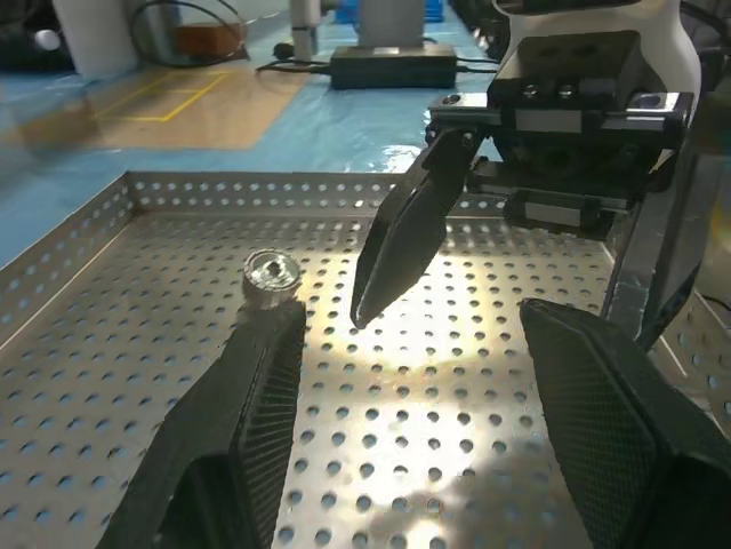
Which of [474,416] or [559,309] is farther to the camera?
[474,416]

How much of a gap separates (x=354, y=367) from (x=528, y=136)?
141 millimetres

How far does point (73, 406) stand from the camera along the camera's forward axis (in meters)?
0.22

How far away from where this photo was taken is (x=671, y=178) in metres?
0.12

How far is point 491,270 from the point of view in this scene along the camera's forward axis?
29.3 cm

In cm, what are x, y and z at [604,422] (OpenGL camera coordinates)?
(3.7, -2.3, -6.9)

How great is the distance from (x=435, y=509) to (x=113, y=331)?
207 mm

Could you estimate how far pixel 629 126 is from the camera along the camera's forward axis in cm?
12.6

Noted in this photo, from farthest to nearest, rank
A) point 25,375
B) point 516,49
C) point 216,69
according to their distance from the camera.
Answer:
point 216,69, point 25,375, point 516,49

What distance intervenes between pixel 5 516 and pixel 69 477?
0.078ft

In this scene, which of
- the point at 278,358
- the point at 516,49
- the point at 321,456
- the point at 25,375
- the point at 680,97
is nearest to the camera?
the point at 278,358

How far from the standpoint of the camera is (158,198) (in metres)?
0.38

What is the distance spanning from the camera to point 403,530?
17.0cm

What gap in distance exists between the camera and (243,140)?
0.49 m

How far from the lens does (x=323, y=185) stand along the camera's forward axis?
367 mm

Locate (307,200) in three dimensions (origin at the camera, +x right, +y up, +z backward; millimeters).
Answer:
(-48, 63, -371)

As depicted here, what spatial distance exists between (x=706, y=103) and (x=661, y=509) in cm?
12.4

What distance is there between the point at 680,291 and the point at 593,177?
54 mm

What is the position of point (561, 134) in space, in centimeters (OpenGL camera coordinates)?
(6.0, 4.4, -13.8)

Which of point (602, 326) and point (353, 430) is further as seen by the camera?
point (353, 430)

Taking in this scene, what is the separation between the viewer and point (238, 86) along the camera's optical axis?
0.68 metres

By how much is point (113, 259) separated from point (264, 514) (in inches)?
12.10

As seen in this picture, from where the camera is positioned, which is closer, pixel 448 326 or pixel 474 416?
pixel 474 416
